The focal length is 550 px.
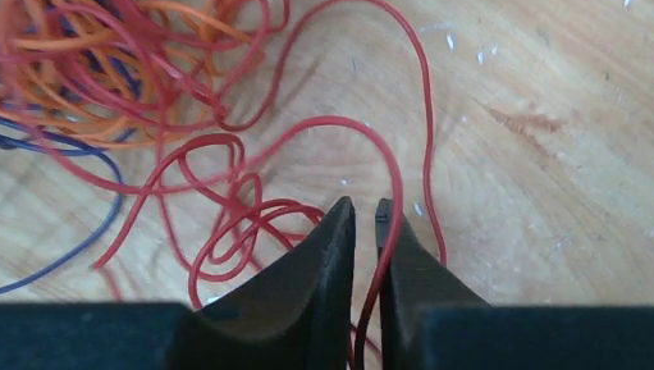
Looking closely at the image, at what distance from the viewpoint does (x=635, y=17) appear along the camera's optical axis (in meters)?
0.163

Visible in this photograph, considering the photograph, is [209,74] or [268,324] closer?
[268,324]

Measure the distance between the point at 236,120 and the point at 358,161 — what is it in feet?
0.138

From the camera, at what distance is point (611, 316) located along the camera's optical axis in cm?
3.2

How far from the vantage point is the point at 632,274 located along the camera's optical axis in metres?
0.167

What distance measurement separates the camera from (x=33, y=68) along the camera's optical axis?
152mm

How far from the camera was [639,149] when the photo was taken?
0.541 ft

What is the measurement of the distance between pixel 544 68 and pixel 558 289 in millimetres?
71

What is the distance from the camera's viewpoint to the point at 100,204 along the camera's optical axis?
189 mm

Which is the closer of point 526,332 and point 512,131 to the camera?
point 526,332

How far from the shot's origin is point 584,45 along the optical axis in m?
0.166

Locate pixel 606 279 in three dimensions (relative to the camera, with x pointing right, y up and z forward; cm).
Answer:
(8.9, -3.0, 16.8)

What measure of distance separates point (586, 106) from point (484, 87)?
0.033 m

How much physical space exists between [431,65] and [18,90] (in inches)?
4.61

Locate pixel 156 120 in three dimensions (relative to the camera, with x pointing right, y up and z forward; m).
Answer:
(-0.049, 0.019, 0.167)

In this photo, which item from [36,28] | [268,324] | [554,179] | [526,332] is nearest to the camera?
[526,332]

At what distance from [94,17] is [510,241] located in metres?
0.135

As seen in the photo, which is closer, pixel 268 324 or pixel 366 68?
pixel 268 324

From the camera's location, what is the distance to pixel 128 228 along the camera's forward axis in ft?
0.617

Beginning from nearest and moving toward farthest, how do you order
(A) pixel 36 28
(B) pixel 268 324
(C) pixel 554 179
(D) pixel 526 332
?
1. (D) pixel 526 332
2. (B) pixel 268 324
3. (A) pixel 36 28
4. (C) pixel 554 179

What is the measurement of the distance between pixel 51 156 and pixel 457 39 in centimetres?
13.6

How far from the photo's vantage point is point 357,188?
17.8 cm

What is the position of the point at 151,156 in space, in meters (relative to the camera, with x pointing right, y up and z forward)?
(-0.056, 0.010, 0.186)
